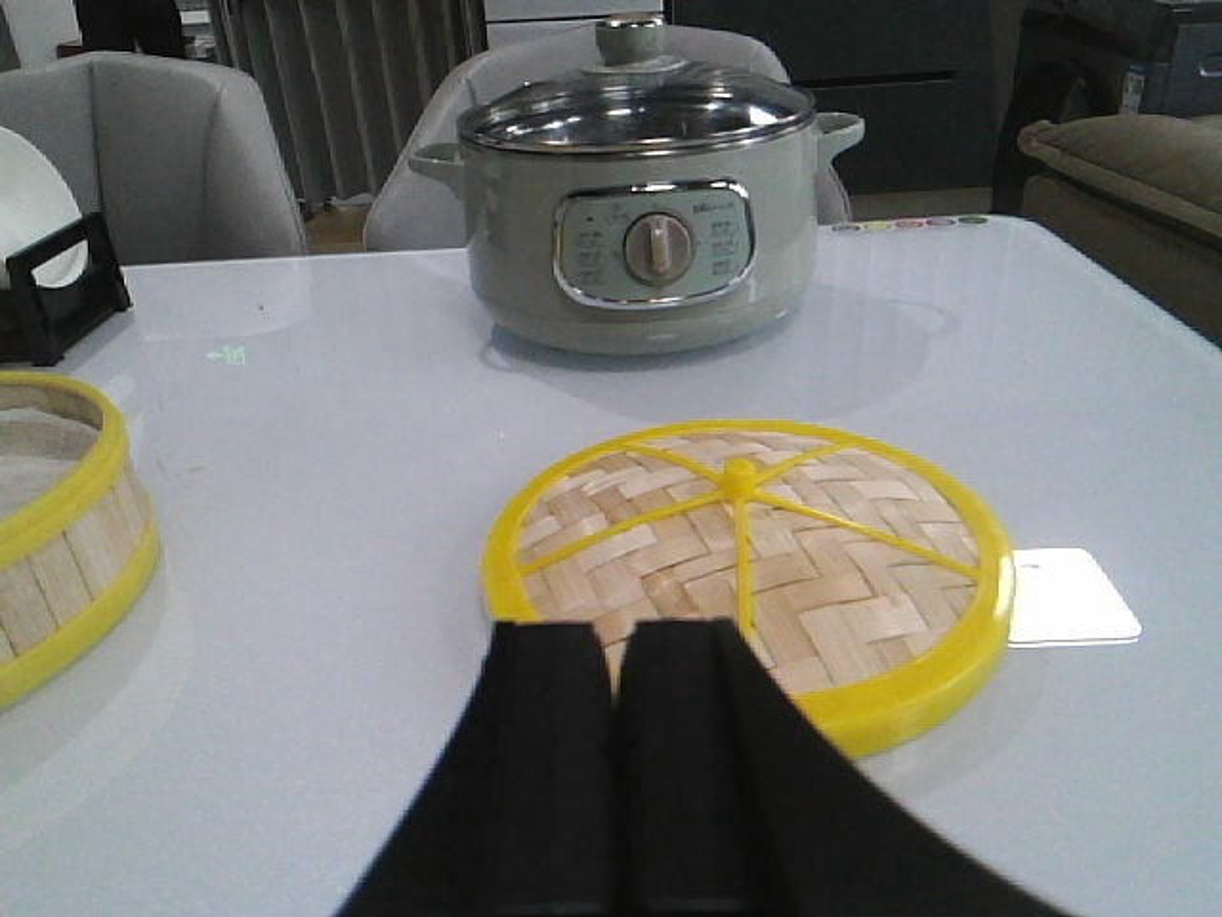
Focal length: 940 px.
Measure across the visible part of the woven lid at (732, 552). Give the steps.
Actual size ≈ 21.5 cm
Endpoints: (534, 483), (1003, 646)
Size in the image = sqrt((1003 - 534)^2 + (646 - 483)^2) = 497 px
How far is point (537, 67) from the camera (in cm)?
100.0
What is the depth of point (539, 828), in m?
0.075
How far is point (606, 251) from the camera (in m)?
0.555
